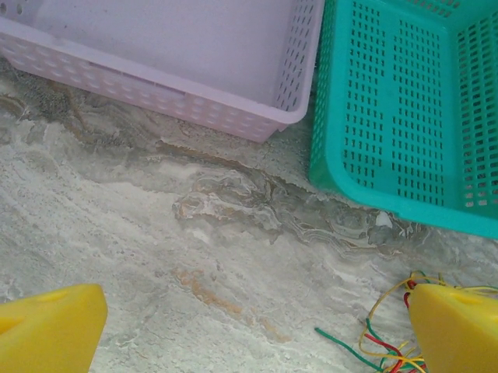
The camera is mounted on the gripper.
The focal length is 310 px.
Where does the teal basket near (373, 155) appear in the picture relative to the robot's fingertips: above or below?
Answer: Above.
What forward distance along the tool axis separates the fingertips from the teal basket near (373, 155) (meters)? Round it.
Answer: 0.26 meters.
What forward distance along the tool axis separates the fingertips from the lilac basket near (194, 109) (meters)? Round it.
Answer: 0.20 meters.
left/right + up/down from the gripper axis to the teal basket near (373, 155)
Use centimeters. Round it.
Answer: Right by 13 centimeters and down by 5 centimeters.
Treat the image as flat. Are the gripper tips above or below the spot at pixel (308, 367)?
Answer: Above.
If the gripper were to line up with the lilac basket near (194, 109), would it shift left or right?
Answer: Left.
